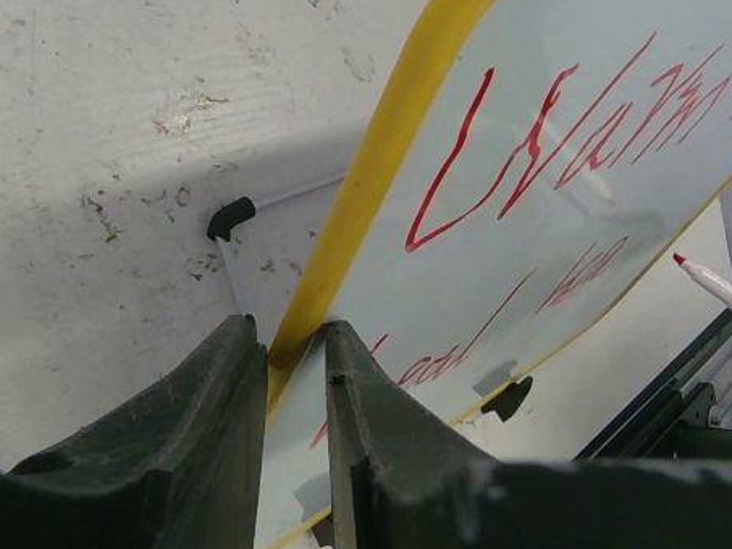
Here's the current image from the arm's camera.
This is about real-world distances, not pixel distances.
**Question:** Checking: how far is the spot at (286, 344) from the spot at (244, 499)? Reply in plain English.
**Answer:** approx 3.8 cm

**Question:** How far from the camera would you say the spot at (73, 5) is? Reply in plain English.
**Answer:** Somewhere near 26.4 cm.

**Question:** How much extra distance from the camera does the spot at (281, 102) have compared with the spot at (244, 499)? Reply in plain English.
**Answer:** About 22.7 cm further away.

**Question:** Work out how far the spot at (286, 344) is from the camera's viewpoint. Reply in plain English.
**Answer:** Estimated at 14.4 cm.

**Question:** Estimate the depth separation of the spot at (666, 356) relative to the spot at (595, 170). Reply in plain English.
**Answer:** by 44.2 cm

**Question:** Camera distance of the spot at (256, 343)? Reply in plain English.
**Answer:** Its depth is about 12.8 cm.

